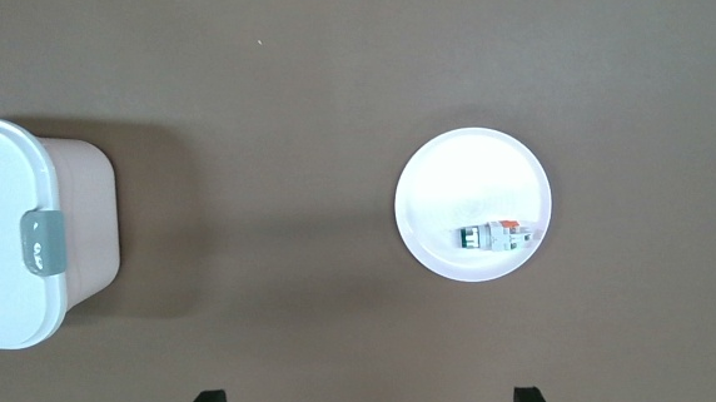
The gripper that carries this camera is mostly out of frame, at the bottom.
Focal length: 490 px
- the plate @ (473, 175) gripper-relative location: 9.9 centimeters to the right / 6.5 centimeters up / 42.6 centimeters forward
